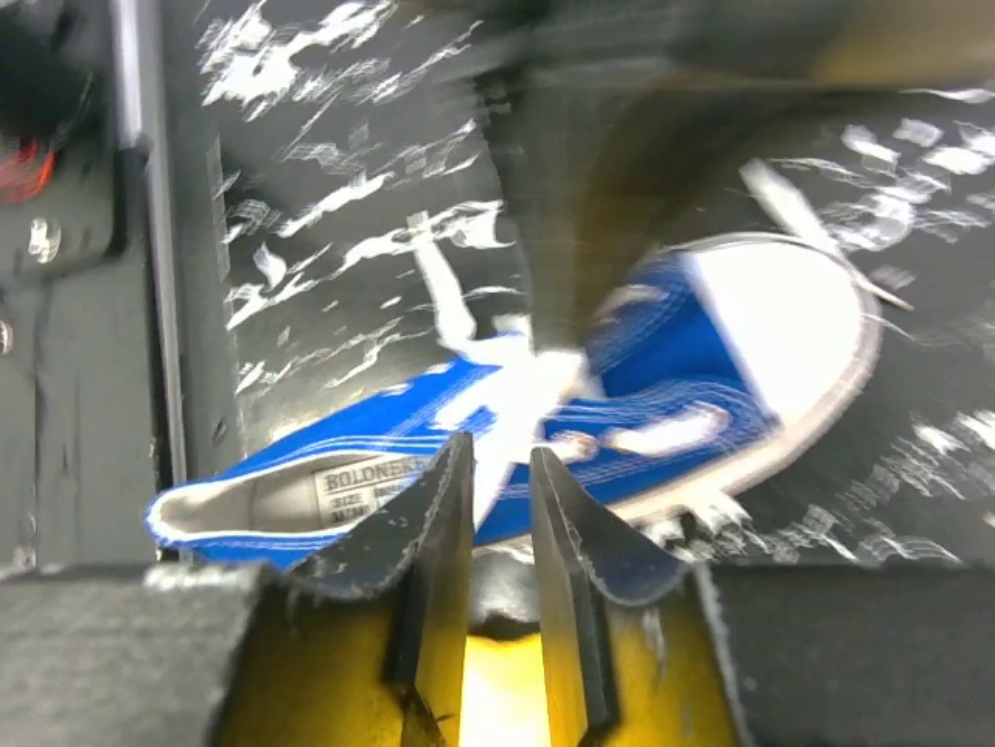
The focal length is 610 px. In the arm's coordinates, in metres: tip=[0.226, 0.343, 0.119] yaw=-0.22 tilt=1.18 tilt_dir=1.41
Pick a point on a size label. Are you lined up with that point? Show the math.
Size label: pixel (350, 490)
Spot straight below the gripper: (521, 485)
Offset right in the picture ≈ -0.074 m
Offset up in the picture ≈ 0.005 m
Picture right, in the arm's axes = (cos(yaw), sin(yaw)) = (cos(-0.22), sin(-0.22)) = (0.976, -0.218)
Picture up, in the arm's axes = (-sin(yaw), cos(yaw)) = (0.218, 0.976)
Move = offset right × picture right + offset up × picture up = -0.074 × (0.976, -0.218) + 0.005 × (0.218, 0.976) = (-0.071, 0.021) m
Goal = tip + move = (0.226, 0.343) + (-0.071, 0.021) = (0.155, 0.364) m
Length of the move = √((-0.071)² + 0.021²) = 0.074 m
Lined up (within 0.02 m)? 0.074 ≥ 0.02, so no
